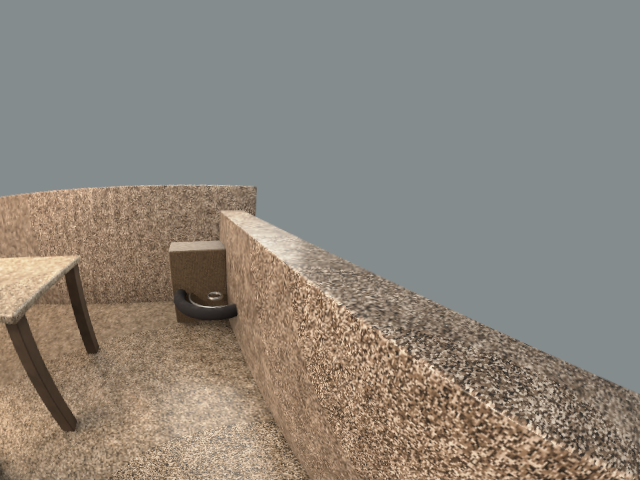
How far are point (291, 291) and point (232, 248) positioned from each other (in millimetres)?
1082

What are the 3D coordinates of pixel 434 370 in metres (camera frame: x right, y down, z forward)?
(0.182, 0.207, 0.330)

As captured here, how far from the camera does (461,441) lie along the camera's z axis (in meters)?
0.258

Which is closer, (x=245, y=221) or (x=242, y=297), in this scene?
(x=242, y=297)

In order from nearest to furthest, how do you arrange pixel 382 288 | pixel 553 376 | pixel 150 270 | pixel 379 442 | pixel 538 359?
pixel 553 376 < pixel 538 359 < pixel 379 442 < pixel 382 288 < pixel 150 270

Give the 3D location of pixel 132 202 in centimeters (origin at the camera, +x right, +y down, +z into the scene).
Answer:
(-186.5, -37.3, 197.6)

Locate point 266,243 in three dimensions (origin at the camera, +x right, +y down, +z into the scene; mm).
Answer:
(-239, 16, 1096)

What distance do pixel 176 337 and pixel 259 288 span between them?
127.5cm

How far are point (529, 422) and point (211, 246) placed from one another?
2.232m

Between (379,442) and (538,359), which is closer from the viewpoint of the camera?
(538,359)

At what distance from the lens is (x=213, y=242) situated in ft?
7.167

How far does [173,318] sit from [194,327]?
0.288m

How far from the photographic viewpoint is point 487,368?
0.312 metres

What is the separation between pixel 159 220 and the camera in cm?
216.0

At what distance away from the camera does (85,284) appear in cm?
180.5

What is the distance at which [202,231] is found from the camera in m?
2.417

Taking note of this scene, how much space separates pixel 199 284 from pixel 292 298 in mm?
1494

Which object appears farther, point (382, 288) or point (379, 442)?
point (382, 288)

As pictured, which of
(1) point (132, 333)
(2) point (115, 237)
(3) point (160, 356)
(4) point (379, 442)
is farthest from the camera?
(2) point (115, 237)

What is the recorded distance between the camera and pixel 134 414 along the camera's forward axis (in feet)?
2.975

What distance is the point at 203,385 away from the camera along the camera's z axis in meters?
1.319

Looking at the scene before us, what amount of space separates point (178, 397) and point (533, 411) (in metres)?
1.689

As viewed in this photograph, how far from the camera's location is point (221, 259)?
6.565ft
